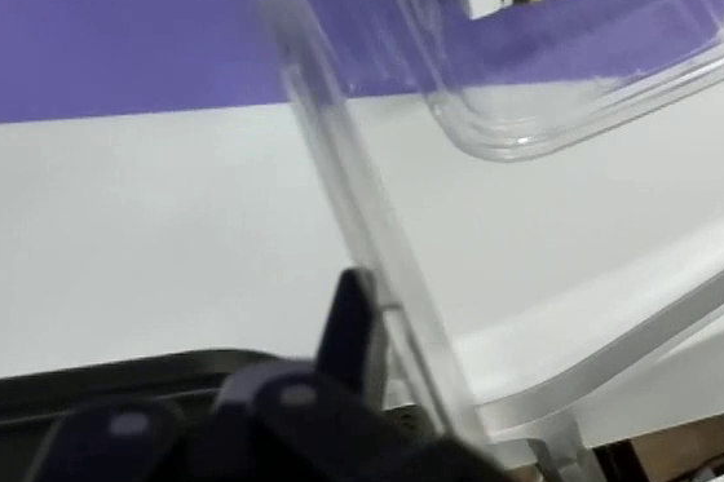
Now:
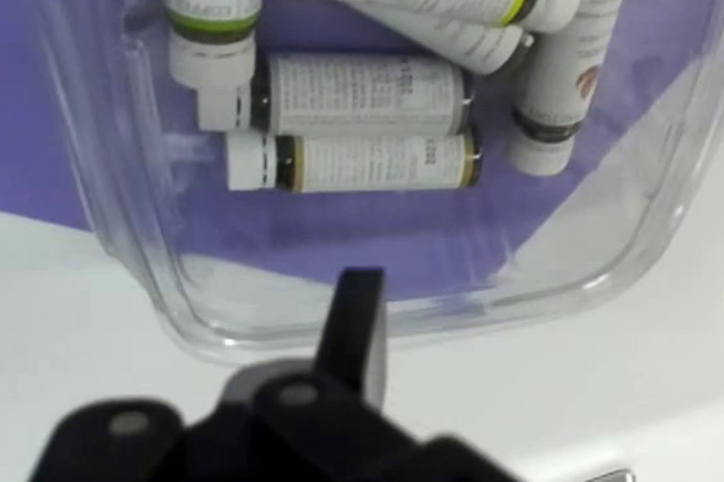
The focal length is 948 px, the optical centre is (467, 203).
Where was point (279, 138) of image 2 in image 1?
out of view
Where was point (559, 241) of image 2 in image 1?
out of view
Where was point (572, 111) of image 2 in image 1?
out of view
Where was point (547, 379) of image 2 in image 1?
out of view
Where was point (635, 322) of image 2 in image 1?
out of view
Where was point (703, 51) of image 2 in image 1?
out of view
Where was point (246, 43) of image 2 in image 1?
out of view
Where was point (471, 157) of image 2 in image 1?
out of view
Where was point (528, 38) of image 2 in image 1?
out of view
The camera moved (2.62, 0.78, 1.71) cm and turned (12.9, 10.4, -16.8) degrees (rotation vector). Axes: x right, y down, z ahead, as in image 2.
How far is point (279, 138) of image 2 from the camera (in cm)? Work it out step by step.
In image 1: out of view, so can't triangulate
Depth ≈ 27.7 cm
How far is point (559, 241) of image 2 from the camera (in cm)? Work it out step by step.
In image 1: out of view, so can't triangulate
Depth ≈ 37.5 cm
